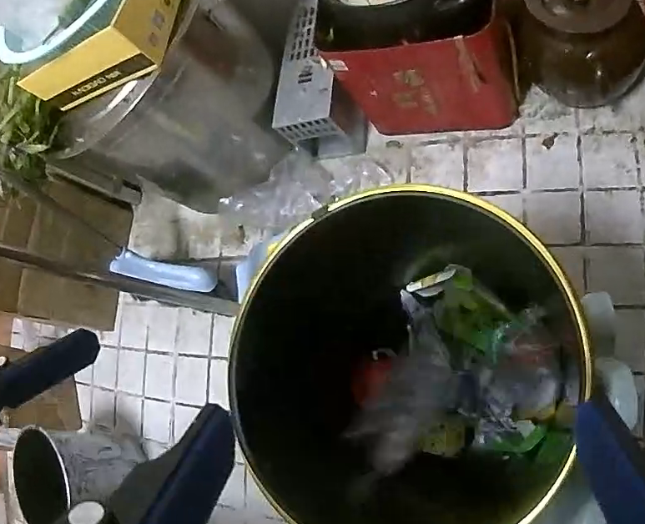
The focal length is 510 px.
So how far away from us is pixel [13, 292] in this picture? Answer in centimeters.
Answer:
104.9 cm
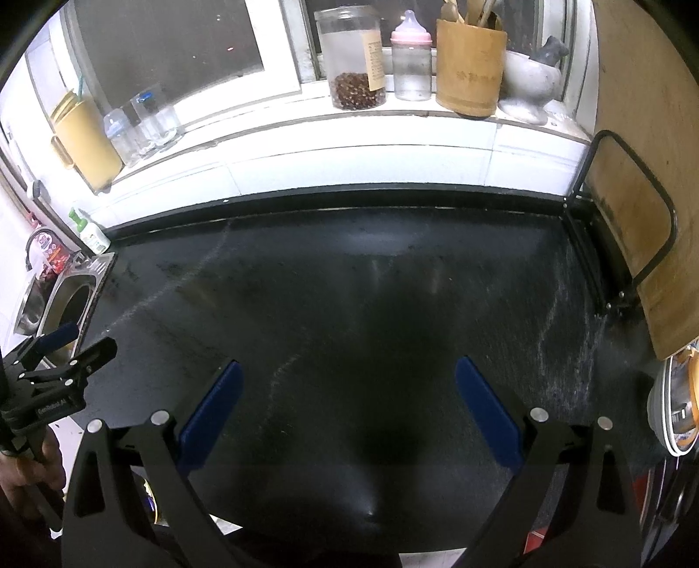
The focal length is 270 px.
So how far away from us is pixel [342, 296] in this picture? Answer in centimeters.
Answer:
37.1 cm
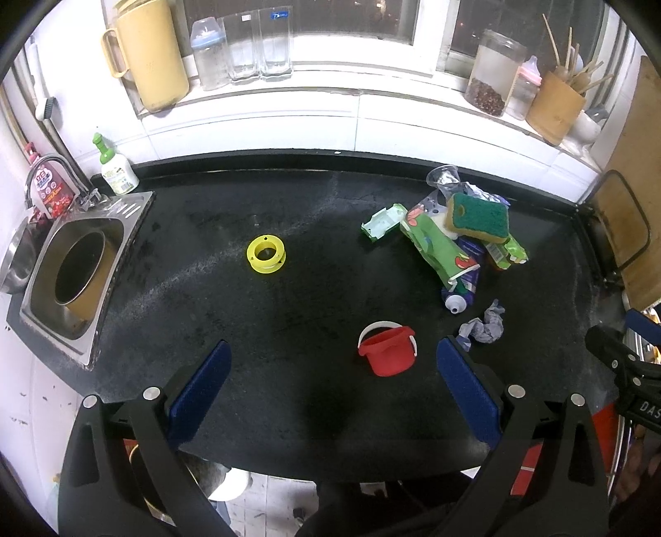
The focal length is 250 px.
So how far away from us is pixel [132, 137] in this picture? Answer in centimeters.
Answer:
38.2 cm
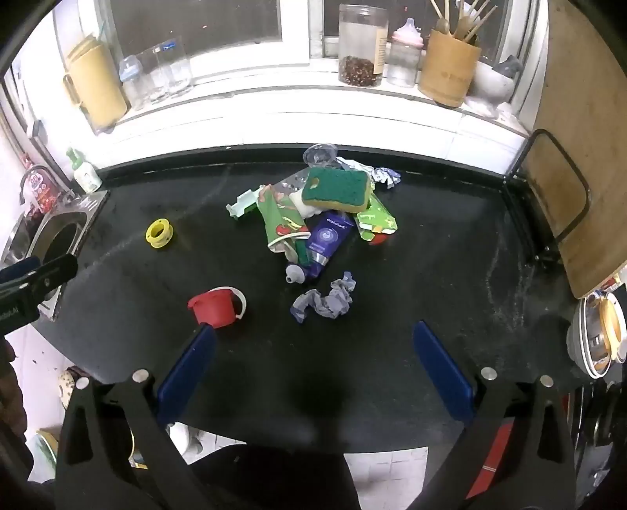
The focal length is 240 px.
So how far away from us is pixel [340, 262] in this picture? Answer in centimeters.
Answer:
37.1 cm
